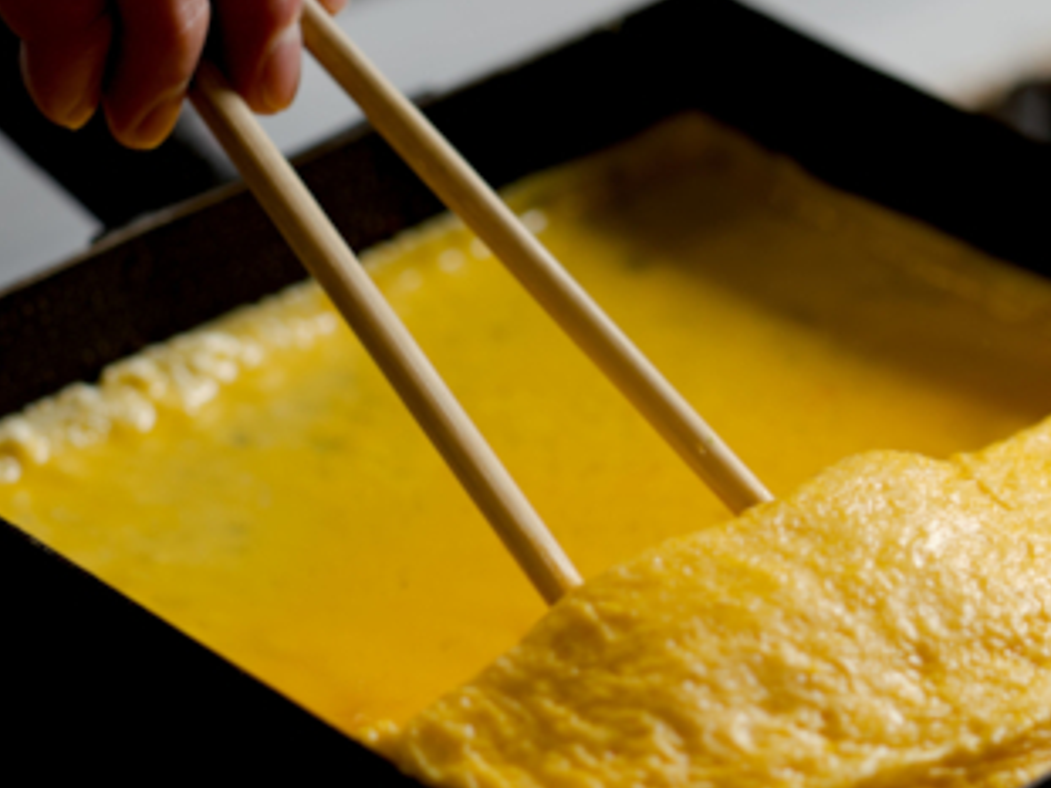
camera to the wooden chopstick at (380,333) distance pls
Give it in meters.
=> 0.530 m.
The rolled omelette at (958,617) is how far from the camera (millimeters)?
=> 503 mm.
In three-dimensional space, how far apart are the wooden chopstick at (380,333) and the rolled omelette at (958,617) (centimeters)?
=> 10.1 cm.
